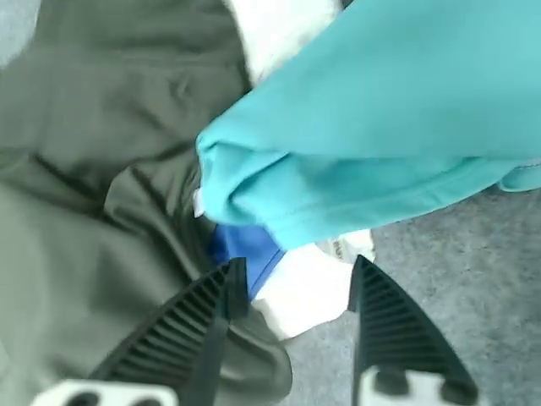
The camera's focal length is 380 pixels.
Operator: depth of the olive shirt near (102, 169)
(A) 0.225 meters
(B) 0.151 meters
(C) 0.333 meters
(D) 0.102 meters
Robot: A
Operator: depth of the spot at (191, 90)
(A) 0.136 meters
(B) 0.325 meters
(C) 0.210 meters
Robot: C
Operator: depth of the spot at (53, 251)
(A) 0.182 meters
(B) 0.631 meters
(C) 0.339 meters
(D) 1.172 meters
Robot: A
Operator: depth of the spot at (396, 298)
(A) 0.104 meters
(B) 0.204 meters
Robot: A
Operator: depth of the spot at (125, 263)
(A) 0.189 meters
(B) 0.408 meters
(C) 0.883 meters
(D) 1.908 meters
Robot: A
